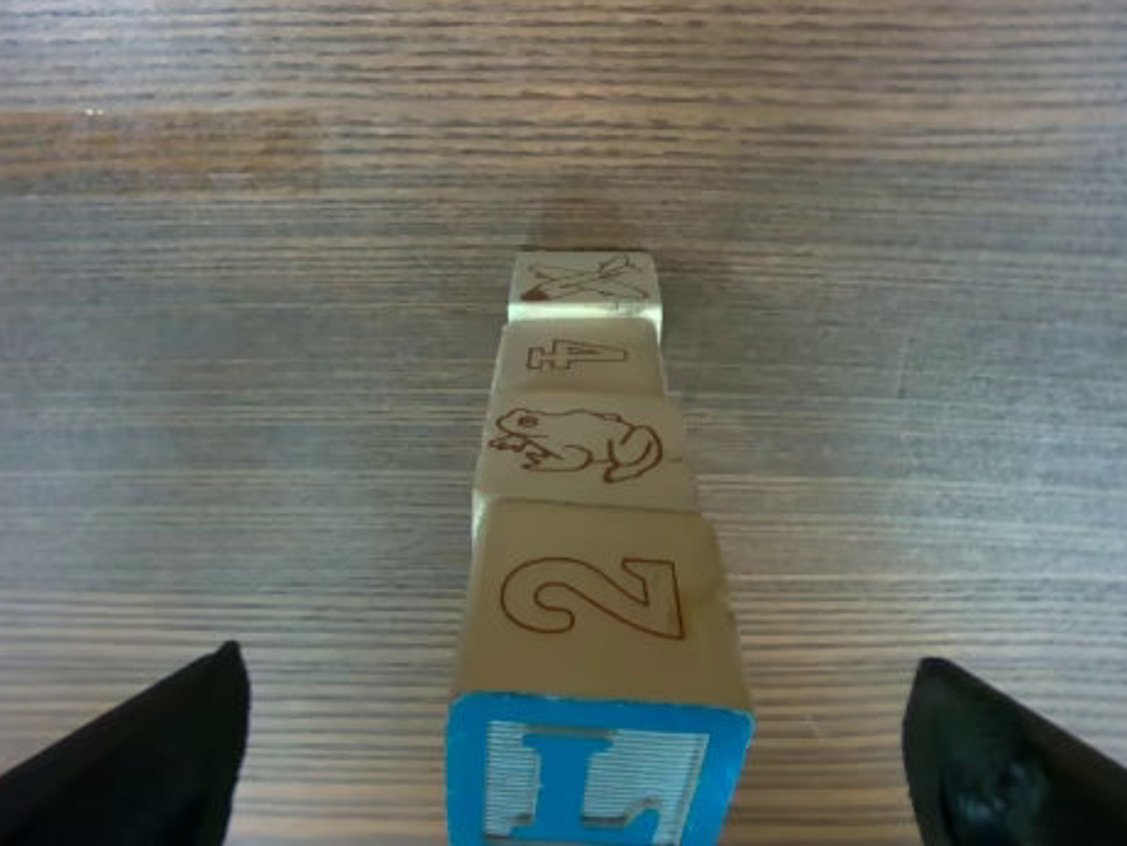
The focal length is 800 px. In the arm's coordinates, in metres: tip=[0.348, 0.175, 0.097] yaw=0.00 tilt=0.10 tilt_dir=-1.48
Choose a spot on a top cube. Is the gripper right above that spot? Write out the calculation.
Top cube: pixel (575, 284)
Where the gripper would land: (575, 695)
Gap right in the image: about 0.000 m
Gap up in the image: about 0.018 m
Image right, in the arm's axes = (cos(yaw), sin(yaw)) = (cos(0.00), sin(0.00)) = (1.000, 0.000)
Image up, in the arm's axes = (-sin(yaw), cos(yaw)) = (0.000, 1.000)
Move = gap right * image right + gap up * image up = 0.000 * (1.000, 0.000) + 0.018 * (0.000, 1.000) = (0.000, 0.018) m
Goal = tip + move = (0.348, 0.175) + (0.000, 0.018) = (0.348, 0.193) m
Distance to move = sqrt(0.000^2 + 0.018^2) = 0.018 m
Lined up (within 0.02 m)? 0.018 < 0.02, so yes
